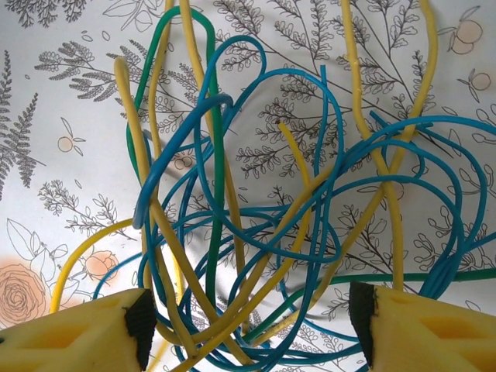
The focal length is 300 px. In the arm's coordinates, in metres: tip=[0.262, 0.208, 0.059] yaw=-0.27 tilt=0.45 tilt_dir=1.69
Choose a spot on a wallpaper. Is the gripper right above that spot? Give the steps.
Wallpaper: at (70, 185)
Spot straight below the gripper: (269, 262)
Offset right in the image ≈ -0.103 m
Offset up in the image ≈ 0.035 m
Image right, in the arm's axes = (cos(yaw), sin(yaw)) = (cos(-0.27), sin(-0.27)) = (0.964, -0.267)
Image up, in the arm's axes = (-sin(yaw), cos(yaw)) = (0.267, 0.964)
Move = offset right × image right + offset up × image up = -0.103 × (0.964, -0.267) + 0.035 × (0.267, 0.964) = (-0.090, 0.061) m
New position = tip + move = (0.262, 0.208) + (-0.090, 0.061) = (0.172, 0.269) m
Distance to move = √((-0.090)² + 0.061²) = 0.109 m
Lined up (within 0.02 m)? 0.109 ≥ 0.02, so no
